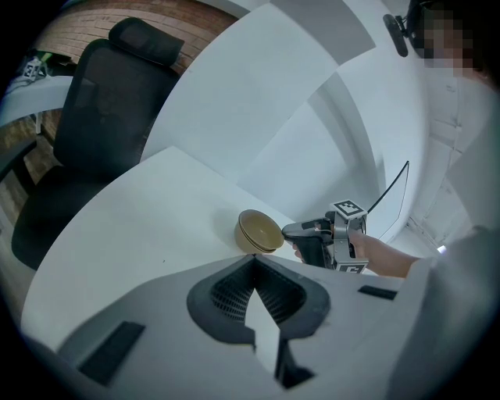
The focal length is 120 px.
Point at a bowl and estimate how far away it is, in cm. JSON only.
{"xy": [262, 232], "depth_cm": 30.7}
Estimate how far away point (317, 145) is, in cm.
63.3
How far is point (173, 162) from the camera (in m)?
0.308
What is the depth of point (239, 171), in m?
0.491
